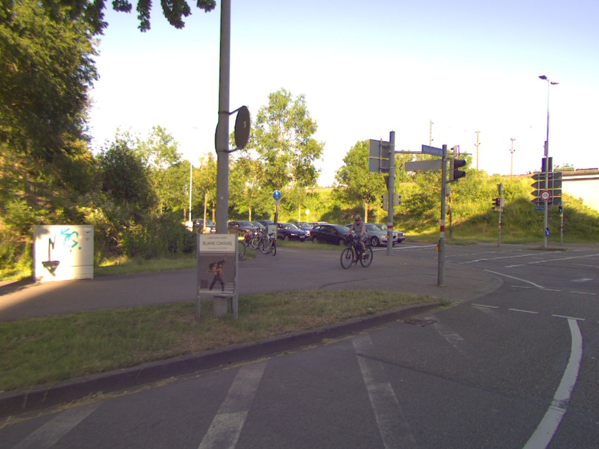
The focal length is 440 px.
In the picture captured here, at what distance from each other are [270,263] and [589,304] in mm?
8019

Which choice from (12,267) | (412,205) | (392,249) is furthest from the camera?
(412,205)

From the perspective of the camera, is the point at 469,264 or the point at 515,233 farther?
the point at 515,233

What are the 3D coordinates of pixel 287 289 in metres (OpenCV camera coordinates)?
(-0.27, 1.27, 9.02)

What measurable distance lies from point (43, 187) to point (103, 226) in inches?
147

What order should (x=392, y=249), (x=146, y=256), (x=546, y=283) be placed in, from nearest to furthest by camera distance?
1. (x=546, y=283)
2. (x=146, y=256)
3. (x=392, y=249)

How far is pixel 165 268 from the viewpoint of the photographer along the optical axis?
11344 mm

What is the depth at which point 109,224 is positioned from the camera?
578 inches

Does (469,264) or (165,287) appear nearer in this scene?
(165,287)

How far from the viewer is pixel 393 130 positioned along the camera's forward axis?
2270 centimetres

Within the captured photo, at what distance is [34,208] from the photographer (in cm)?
1204

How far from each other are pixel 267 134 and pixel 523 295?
1921 cm

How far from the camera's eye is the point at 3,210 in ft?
37.3

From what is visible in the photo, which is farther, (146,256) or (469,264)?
(469,264)

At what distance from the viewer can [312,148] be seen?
27936mm

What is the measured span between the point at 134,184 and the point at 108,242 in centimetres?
1400

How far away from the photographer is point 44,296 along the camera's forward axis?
23.2 feet

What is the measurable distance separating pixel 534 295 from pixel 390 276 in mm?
3435

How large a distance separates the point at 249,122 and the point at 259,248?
1553cm

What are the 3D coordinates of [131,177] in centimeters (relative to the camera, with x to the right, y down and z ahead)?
(-1027, -279, 2626)

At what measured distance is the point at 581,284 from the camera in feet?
40.4

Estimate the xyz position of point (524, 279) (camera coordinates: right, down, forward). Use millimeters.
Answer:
(6571, 1549, 13394)

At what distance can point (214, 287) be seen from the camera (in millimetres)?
6456
